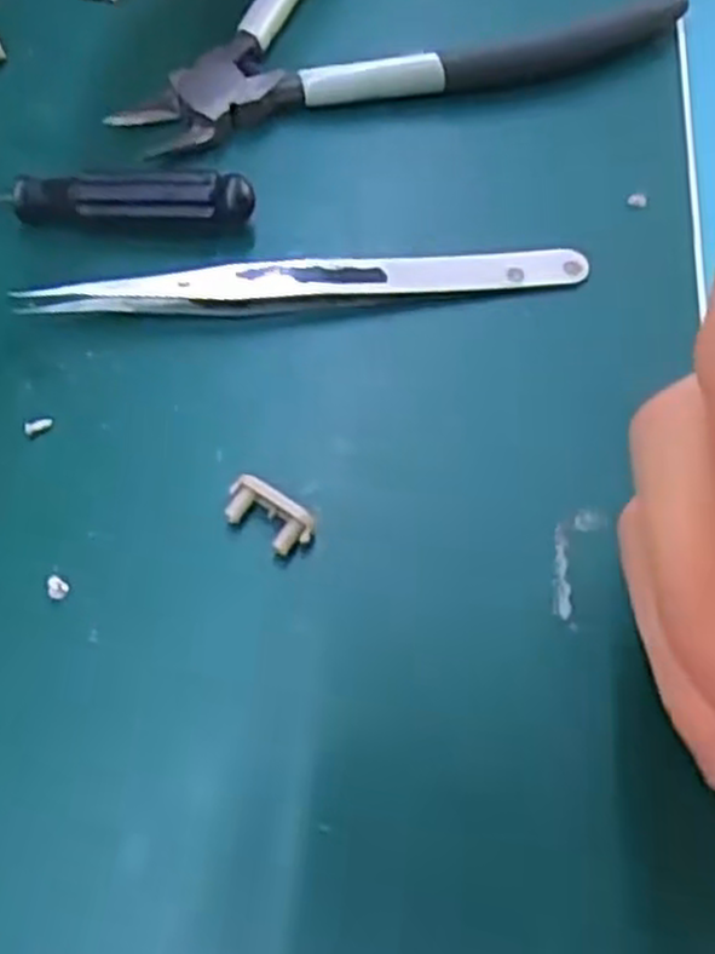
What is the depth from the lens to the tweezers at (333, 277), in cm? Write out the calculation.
Edges: (16, 303), (590, 266)
Physical size across the view ≈ 13.5 cm
Size in pixels = √((590 − 16)² + (303 − 266)²) = 575 px
Focal length ≈ 960 px
Distance from the camera = focal length × physical size ÷ size in pixels = 960 × 13.5 ÷ 575 = 22.5 cm
